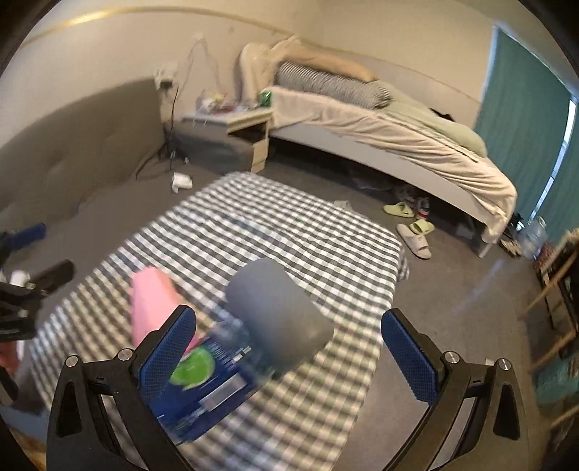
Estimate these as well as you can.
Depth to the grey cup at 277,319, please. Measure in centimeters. 17.7 cm.
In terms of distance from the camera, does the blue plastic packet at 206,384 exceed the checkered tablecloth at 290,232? Nope.
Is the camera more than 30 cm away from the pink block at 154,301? Nope.
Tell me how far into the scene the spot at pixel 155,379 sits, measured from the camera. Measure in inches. 2.5 in.
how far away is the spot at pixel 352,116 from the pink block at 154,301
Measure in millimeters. 1422 mm.
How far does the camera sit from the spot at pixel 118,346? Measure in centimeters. 17.9 cm.
